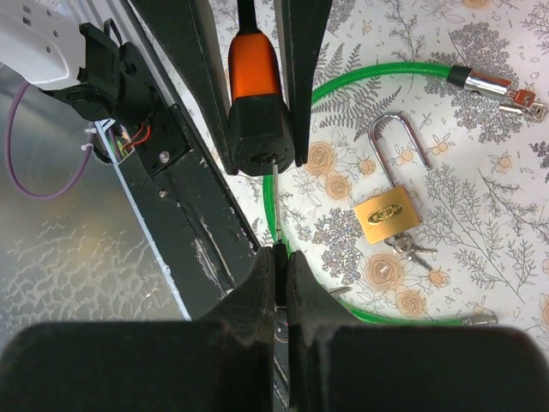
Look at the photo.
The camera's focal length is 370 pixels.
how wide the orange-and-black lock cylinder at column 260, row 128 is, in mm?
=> Around 18 mm, I'd say.
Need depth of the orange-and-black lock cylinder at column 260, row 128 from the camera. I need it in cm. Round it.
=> It's 13 cm away.
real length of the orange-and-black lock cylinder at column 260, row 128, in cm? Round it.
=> Estimated 5 cm.
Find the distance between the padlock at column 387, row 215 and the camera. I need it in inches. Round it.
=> Close to 15 in.
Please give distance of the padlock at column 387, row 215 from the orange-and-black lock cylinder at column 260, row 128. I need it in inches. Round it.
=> My estimate is 11 in.
